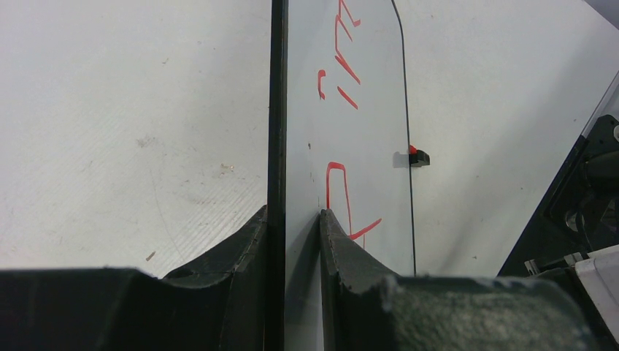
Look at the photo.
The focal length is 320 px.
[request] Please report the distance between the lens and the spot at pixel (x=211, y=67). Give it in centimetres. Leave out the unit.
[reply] 38.7
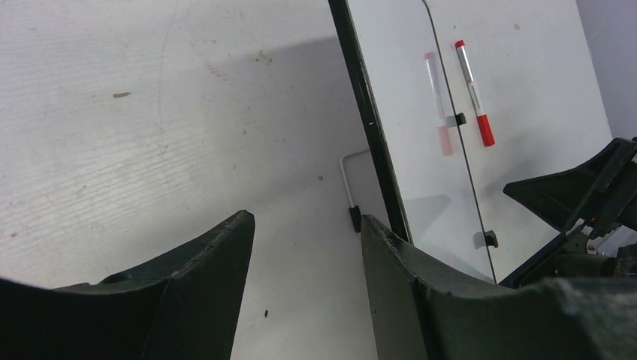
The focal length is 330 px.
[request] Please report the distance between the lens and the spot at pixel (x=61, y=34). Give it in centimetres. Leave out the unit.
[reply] 24.1
